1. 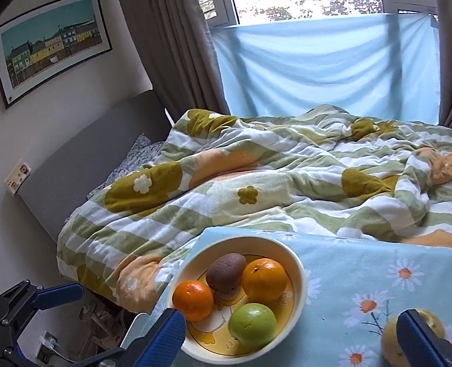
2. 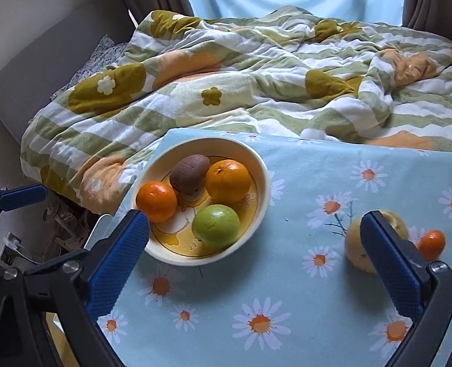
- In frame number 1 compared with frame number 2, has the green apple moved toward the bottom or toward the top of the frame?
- toward the bottom
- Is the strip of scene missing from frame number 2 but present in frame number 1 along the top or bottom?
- top
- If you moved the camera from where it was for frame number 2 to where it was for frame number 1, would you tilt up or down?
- up
